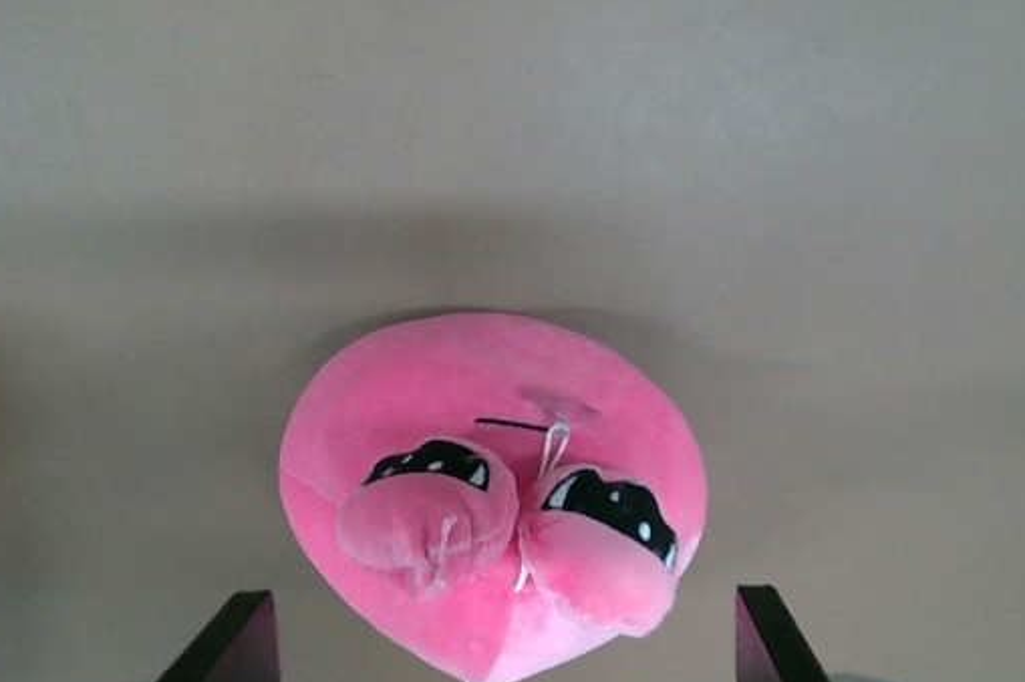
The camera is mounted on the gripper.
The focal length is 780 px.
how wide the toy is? 16.8 centimeters
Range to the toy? 24.4 centimeters
